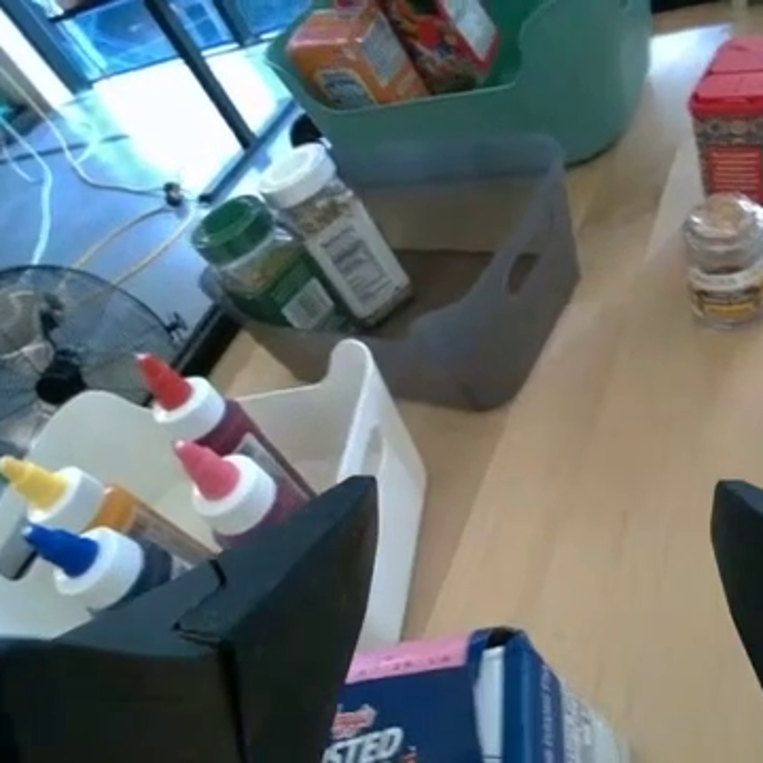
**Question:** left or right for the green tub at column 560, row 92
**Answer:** right

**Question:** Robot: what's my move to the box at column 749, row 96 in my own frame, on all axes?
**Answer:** right: 4.7 inches, then up: 3.0 inches, then forward: 10.3 inches

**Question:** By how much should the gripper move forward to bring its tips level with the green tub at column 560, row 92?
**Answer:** approx. 15.0 inches

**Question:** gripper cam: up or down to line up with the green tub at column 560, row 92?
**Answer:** up

